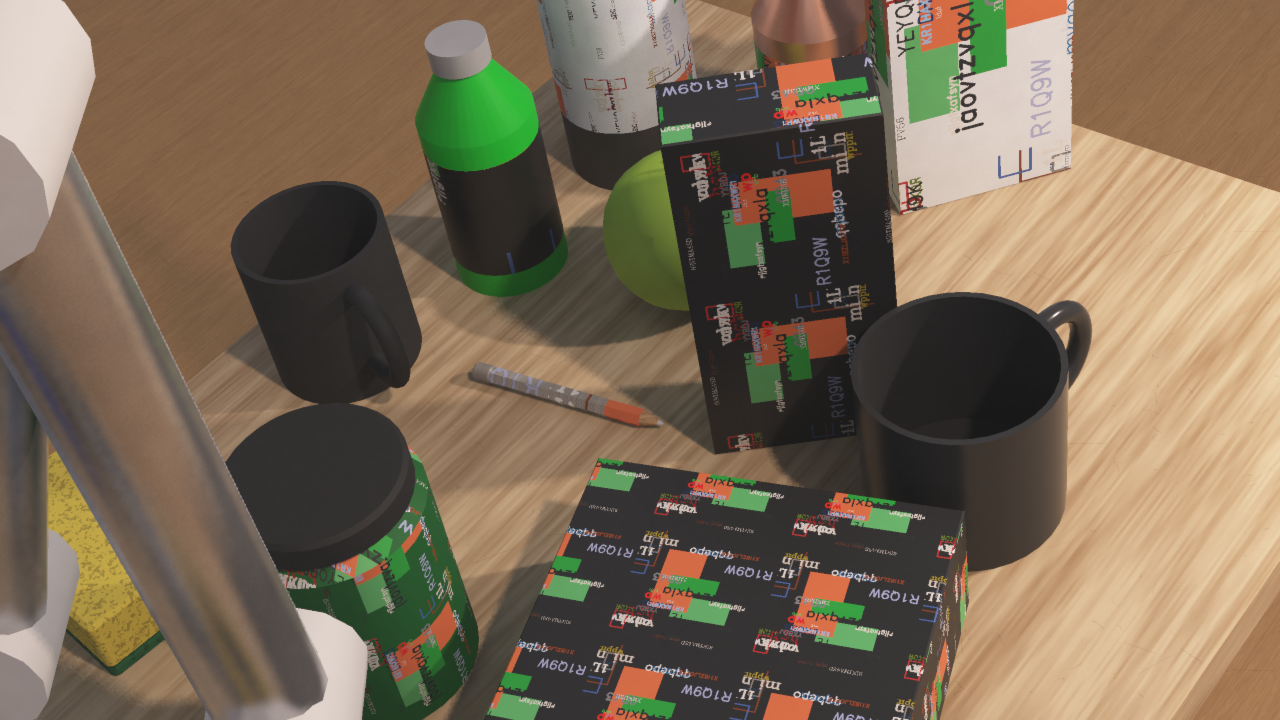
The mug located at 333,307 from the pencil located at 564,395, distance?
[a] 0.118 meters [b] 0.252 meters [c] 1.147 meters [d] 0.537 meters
a
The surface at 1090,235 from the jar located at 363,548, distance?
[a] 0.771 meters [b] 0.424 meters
b
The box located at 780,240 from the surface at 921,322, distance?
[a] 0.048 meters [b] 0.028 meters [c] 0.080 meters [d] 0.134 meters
c
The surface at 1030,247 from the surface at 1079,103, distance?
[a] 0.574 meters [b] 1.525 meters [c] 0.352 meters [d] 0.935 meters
b
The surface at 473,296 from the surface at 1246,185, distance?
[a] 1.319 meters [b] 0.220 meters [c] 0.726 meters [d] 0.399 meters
d
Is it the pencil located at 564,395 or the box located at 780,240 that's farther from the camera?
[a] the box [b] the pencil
b
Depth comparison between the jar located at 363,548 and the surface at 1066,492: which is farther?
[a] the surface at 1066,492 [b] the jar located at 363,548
a
